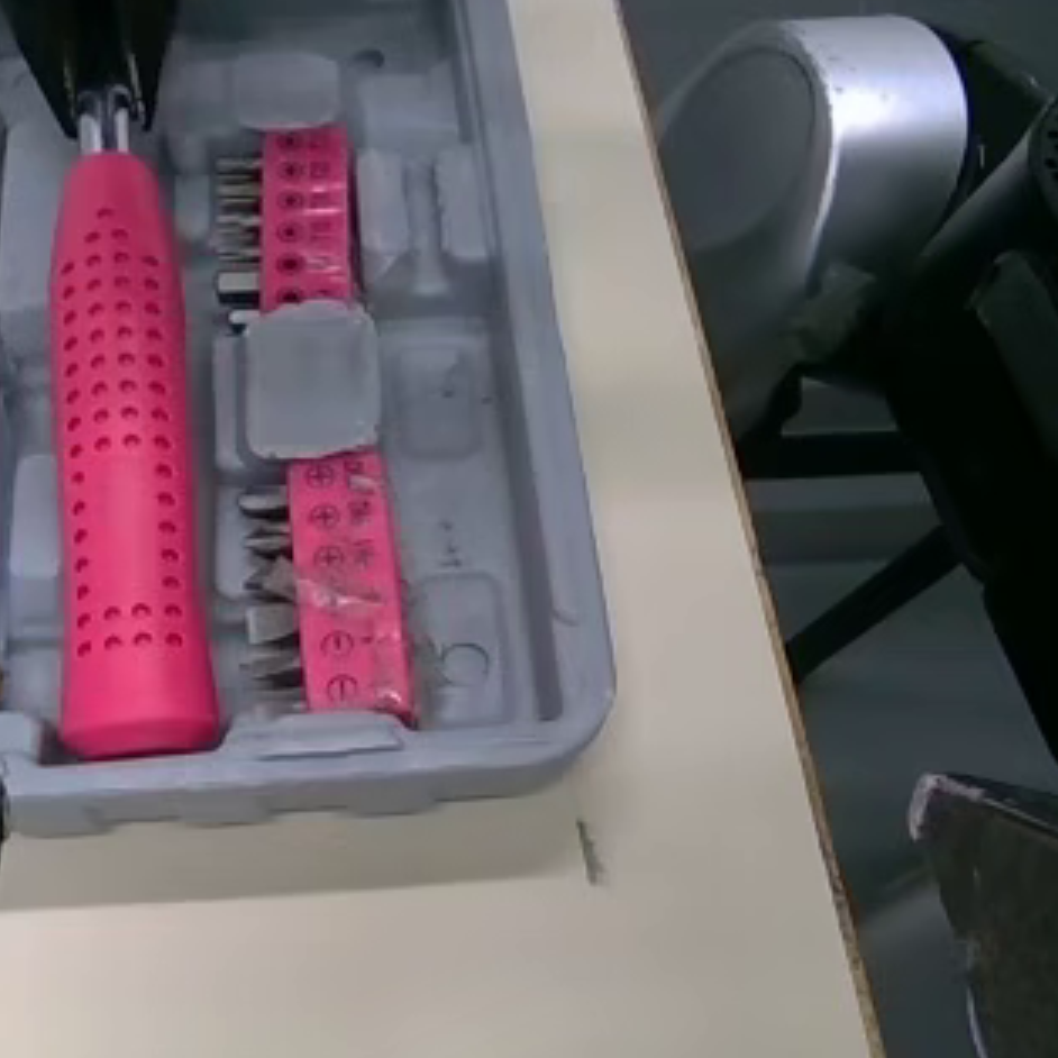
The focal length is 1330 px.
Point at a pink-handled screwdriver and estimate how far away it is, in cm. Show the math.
Position in the image: (139, 695)
Edge pixels: (56, 427), (188, 423)
Apparent span = sqrt((188 - 56)**2 + (427 - 423)**2) = 132 px
True span ~ 2.1 cm
Distance from the camera = focal length * true span / apparent span = 1330 * 2.1 / 132 = 21.2 cm
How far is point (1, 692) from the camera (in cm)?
20.6
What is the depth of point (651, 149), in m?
0.268
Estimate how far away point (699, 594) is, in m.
0.220
